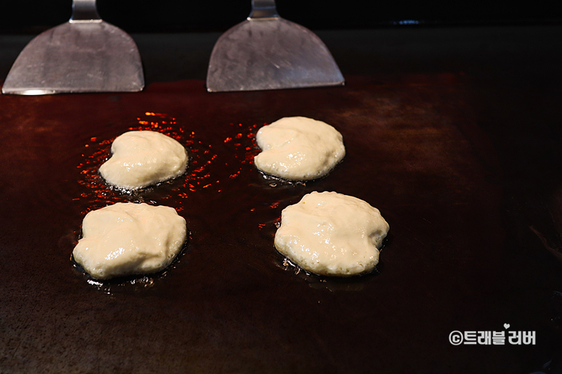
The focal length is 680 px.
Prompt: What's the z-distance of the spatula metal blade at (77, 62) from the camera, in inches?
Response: 27.7 inches

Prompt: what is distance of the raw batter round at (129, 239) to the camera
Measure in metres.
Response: 0.501 metres

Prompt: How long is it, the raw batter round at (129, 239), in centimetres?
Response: 8.5 centimetres

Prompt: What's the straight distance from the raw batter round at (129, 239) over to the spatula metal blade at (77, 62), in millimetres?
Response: 269 millimetres

